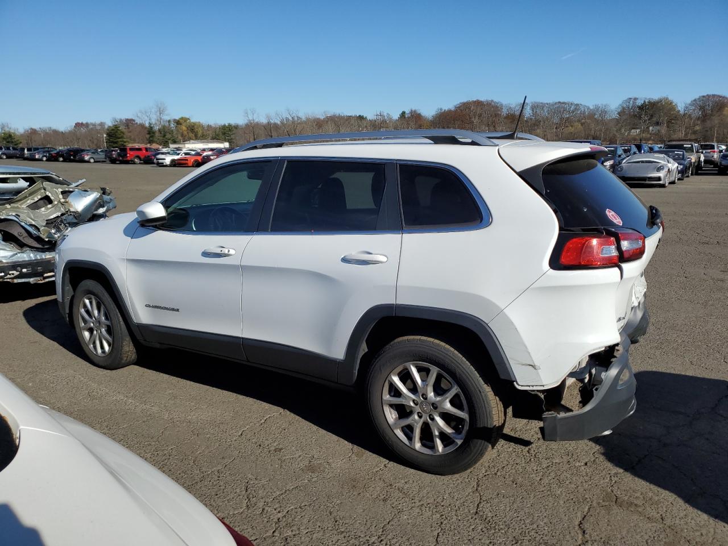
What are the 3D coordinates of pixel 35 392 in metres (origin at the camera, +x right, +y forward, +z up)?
(-2.56, 4.68, -0.93)

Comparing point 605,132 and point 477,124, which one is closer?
point 477,124

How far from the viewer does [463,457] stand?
3344 mm

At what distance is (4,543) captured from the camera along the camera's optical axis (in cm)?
153

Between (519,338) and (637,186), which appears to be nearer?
(519,338)

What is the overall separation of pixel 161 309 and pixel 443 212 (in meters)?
2.38

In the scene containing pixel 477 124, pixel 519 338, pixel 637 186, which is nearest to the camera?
pixel 519 338

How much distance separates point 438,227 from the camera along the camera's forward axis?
334 centimetres

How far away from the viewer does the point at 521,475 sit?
348 cm

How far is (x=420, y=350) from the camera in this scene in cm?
331

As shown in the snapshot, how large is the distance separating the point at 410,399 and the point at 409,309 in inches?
21.0

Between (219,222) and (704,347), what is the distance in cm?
435

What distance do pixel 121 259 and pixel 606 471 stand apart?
3751mm

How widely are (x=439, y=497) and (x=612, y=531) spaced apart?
872 millimetres

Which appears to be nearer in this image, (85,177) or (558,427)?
(558,427)

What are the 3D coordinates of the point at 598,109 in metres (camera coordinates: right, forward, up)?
(27.18, 69.62, 18.94)

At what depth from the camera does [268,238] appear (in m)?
3.92

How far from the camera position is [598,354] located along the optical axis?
3344mm

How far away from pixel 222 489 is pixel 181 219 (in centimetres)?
209

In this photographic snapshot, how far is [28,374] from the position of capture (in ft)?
16.6

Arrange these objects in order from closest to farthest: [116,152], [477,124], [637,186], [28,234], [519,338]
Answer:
[519,338] < [28,234] < [637,186] < [477,124] < [116,152]

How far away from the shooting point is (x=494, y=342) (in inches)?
122

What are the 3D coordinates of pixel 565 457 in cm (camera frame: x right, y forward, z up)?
(123, 367, -113)
